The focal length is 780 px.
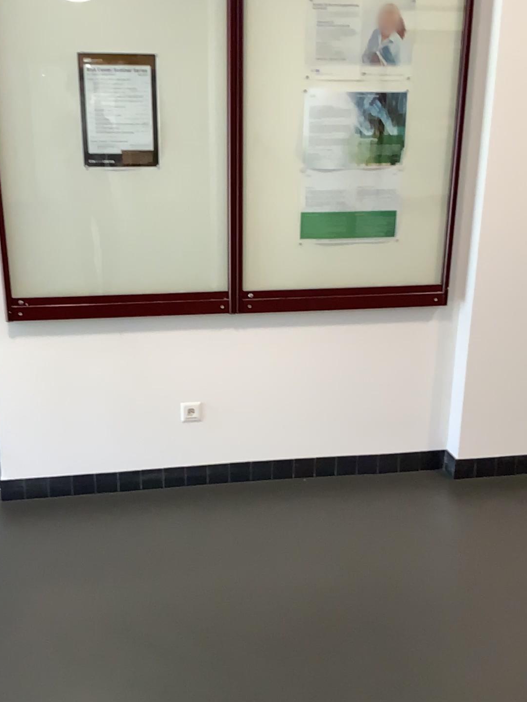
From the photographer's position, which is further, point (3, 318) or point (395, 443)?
point (395, 443)

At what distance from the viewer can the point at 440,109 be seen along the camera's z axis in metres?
3.15

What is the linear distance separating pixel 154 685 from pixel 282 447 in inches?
56.3

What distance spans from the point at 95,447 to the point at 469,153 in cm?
198

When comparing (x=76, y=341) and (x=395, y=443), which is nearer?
(x=76, y=341)

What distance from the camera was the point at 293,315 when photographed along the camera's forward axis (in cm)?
329

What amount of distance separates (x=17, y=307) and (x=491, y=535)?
6.77 ft

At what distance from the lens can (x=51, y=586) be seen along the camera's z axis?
2.68 m

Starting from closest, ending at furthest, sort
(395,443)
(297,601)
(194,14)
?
(297,601), (194,14), (395,443)

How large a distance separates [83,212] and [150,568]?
4.50 ft

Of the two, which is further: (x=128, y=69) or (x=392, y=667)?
(x=128, y=69)

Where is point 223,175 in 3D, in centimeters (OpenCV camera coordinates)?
(-16, -69, 306)

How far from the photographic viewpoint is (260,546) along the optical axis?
2.97 meters

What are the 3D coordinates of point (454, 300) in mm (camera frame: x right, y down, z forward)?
(822, -217, 3380)

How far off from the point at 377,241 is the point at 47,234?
134cm

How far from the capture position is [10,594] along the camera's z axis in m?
2.62

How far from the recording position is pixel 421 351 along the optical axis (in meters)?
3.47

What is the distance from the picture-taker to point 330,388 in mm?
3439

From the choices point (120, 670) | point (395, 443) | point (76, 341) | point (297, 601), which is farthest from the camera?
point (395, 443)

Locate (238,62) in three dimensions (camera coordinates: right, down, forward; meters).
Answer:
(-0.10, -1.09, 2.95)

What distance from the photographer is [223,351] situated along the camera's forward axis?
330cm

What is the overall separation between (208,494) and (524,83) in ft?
6.93

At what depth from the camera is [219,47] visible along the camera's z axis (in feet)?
9.57
